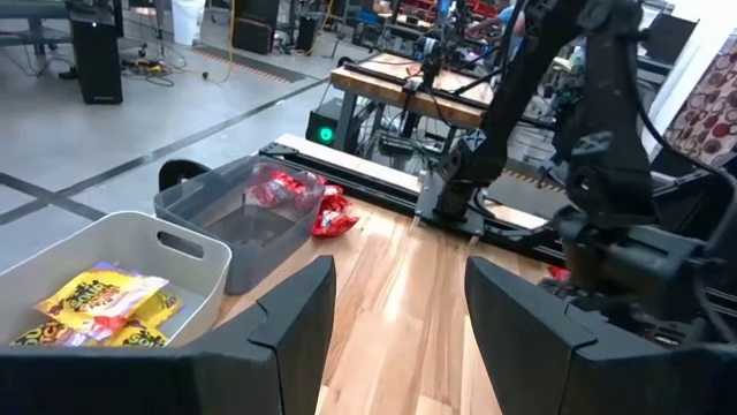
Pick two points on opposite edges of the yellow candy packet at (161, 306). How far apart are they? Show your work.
Real span ~ 3.8 cm
Endpoints: (143, 321), (174, 296)
Span in the image = sqrt((174 - 143)**2 + (321 - 296)**2) = 40 px
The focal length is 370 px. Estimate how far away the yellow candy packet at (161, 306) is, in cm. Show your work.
Distance = focal length * real span / span in the image = 370 * 3.8 / 40 = 35.1 cm
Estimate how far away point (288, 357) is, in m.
0.06
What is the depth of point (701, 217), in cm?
56.3
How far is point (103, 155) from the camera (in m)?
2.23
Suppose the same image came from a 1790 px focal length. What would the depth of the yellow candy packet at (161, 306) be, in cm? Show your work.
Distance = focal length * real span / span in the image = 1790 * 3.8 / 40 = 170.1 cm
